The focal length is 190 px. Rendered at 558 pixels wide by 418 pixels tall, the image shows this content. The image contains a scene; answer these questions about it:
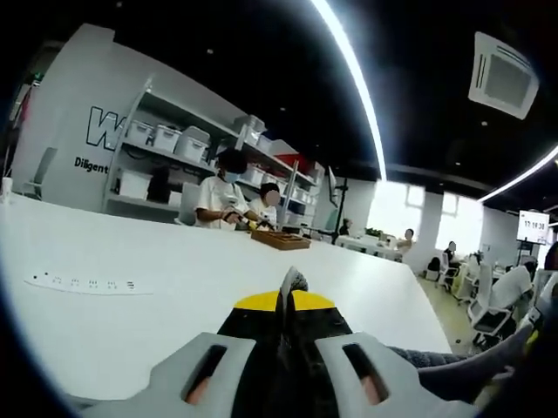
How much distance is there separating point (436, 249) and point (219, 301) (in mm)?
6081

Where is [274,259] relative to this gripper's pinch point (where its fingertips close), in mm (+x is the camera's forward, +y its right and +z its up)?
(633, -31, -166)

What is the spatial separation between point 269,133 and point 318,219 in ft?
9.905

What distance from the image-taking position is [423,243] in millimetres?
4247

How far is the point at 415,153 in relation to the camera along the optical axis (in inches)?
128.52

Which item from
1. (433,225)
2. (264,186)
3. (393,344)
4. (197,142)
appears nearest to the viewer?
(393,344)

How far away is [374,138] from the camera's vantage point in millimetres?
2767

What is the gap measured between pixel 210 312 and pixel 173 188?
2.526 m

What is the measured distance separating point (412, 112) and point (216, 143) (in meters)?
3.235

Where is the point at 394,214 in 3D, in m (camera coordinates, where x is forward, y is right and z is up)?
(4.874, 3.424, -0.183)

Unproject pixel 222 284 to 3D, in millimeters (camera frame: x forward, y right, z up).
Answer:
(407, -145, -185)

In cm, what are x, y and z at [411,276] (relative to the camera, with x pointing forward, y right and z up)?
(87.9, 80.6, -42.2)

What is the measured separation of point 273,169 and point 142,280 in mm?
3732

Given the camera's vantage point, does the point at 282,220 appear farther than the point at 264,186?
Yes

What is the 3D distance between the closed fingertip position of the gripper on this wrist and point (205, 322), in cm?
21.6

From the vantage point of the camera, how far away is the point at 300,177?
4.013 metres

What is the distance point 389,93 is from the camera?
6.353 feet

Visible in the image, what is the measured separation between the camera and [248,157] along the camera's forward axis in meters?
3.258

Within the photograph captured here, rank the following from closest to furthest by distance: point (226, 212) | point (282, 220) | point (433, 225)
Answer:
point (226, 212)
point (282, 220)
point (433, 225)

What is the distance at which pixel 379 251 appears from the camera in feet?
7.883

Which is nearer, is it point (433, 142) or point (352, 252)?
point (352, 252)

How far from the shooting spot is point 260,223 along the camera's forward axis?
139.0 centimetres

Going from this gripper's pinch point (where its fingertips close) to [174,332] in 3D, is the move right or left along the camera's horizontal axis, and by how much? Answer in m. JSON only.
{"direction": "left", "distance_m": 0.152}

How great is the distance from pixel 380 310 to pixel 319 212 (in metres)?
5.354

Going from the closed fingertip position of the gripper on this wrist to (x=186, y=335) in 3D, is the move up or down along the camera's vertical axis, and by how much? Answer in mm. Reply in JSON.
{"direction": "down", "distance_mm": 132}

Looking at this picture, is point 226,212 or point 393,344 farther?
point 226,212

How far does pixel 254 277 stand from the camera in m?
0.514
